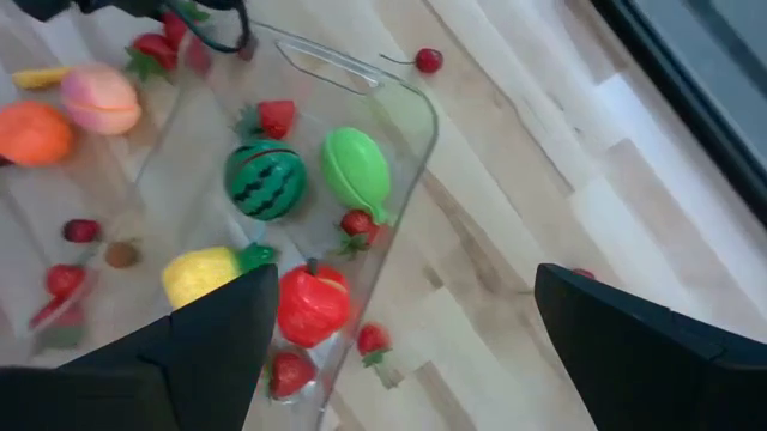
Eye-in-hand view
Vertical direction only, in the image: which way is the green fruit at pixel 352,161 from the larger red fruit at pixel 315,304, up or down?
up
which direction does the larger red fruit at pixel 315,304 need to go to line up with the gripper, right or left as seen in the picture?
right
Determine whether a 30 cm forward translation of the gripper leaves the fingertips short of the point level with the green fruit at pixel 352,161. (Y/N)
N.
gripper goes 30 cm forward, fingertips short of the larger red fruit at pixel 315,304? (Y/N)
N.
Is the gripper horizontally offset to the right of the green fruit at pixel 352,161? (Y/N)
Y.
